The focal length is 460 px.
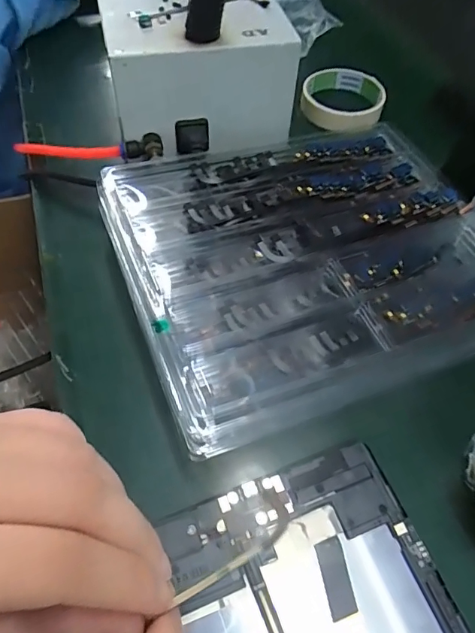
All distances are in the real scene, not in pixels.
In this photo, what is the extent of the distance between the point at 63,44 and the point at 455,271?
0.544m

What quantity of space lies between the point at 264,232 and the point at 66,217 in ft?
0.591

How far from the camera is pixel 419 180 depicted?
39.3cm

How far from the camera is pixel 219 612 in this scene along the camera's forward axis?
0.225 metres

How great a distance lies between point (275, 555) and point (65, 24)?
65.9 centimetres

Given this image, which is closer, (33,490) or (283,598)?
(33,490)

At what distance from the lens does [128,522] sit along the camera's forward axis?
148mm

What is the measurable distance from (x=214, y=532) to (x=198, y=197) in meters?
0.232

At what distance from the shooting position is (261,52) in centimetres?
37.7

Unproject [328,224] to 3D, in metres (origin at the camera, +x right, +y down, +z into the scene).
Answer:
(0.069, -0.071, 0.354)

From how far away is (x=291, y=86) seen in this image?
16.00 inches

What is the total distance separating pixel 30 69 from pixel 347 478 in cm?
56.7

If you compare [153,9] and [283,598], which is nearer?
[283,598]

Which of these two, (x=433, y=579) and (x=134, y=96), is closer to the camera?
(x=433, y=579)

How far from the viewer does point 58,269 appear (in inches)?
14.97

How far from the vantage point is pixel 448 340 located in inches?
12.41

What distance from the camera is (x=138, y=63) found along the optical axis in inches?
14.33

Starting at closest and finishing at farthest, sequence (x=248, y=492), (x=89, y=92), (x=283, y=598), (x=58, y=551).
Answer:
(x=58, y=551)
(x=283, y=598)
(x=248, y=492)
(x=89, y=92)

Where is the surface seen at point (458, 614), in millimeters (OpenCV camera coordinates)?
(108, 146, 227)

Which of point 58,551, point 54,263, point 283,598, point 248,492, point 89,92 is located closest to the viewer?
point 58,551

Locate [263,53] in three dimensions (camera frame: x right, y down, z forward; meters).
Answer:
(0.021, -0.215, 0.378)

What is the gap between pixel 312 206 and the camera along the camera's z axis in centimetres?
36.2

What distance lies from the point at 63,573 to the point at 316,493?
161 mm
